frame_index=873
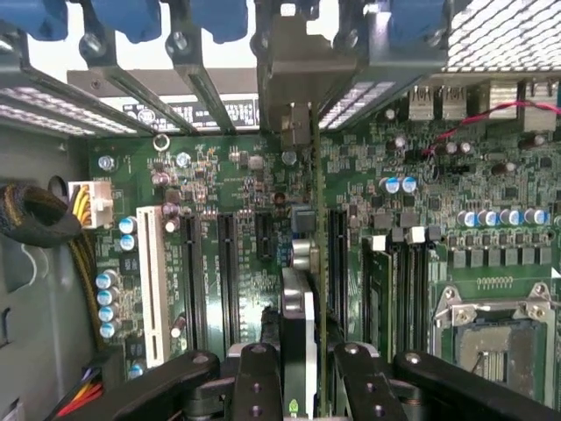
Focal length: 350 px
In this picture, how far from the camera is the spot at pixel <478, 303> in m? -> approx. 0.201 m
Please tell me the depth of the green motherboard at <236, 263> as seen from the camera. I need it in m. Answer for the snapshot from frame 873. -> approx. 0.194 m
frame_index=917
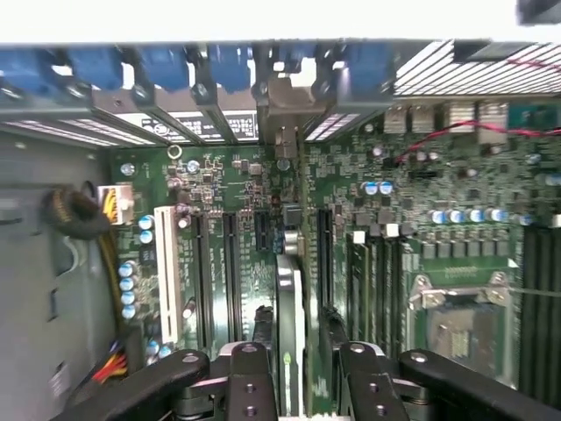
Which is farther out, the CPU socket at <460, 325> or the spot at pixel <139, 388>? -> the CPU socket at <460, 325>
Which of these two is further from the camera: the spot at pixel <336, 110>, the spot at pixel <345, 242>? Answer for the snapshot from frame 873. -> the spot at pixel <345, 242>
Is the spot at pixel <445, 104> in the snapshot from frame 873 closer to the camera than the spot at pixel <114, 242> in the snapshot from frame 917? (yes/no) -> yes
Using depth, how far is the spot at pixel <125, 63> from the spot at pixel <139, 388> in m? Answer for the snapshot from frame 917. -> approx. 0.094 m
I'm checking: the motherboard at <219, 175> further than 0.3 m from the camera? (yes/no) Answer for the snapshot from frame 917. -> no
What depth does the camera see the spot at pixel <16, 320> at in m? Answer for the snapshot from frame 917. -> approx. 0.143 m
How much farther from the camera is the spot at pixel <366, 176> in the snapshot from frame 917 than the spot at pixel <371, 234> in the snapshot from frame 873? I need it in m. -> 0.031 m
